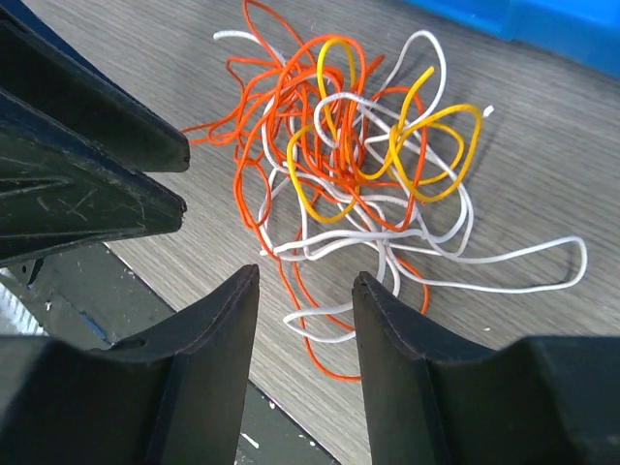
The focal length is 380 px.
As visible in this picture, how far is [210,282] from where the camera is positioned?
0.238 meters

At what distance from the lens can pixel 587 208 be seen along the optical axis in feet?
0.494

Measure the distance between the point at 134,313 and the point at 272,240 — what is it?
12.8 centimetres

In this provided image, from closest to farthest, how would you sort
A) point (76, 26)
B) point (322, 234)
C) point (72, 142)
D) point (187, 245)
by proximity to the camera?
point (72, 142), point (322, 234), point (187, 245), point (76, 26)

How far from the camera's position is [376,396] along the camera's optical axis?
3.75 inches

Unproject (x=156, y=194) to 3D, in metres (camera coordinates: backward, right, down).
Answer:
(-0.123, -0.051, -0.012)

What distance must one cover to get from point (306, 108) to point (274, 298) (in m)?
0.106

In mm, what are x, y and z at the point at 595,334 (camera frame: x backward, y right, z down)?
(-151, 114, 41)

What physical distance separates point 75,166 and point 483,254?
159 millimetres

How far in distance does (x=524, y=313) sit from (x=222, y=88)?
0.201 metres

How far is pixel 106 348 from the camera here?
10.94 inches

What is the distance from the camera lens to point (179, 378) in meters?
0.061

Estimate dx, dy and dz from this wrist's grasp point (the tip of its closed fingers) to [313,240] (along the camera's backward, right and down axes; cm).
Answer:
(-4.5, 0.4, -1.4)

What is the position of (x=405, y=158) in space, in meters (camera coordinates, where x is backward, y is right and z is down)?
(-0.182, 0.045, -0.035)

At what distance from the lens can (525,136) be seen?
0.522ft

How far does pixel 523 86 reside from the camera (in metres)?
0.159

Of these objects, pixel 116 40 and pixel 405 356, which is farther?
pixel 116 40

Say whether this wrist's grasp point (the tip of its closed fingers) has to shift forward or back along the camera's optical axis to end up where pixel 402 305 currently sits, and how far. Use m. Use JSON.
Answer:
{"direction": "back", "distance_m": 0.045}

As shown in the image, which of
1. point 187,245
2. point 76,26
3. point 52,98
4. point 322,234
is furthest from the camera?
point 76,26

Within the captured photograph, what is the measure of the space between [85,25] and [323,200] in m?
0.239

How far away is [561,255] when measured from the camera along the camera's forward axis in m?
0.155

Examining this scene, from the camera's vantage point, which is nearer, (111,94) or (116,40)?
(111,94)

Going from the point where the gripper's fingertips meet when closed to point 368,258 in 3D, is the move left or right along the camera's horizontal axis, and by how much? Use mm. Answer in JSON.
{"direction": "right", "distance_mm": 32}

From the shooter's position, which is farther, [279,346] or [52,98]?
[279,346]

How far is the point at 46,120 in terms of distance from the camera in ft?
0.338

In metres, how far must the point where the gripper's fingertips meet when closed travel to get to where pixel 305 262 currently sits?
0.058

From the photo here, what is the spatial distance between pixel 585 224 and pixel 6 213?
8.08 inches
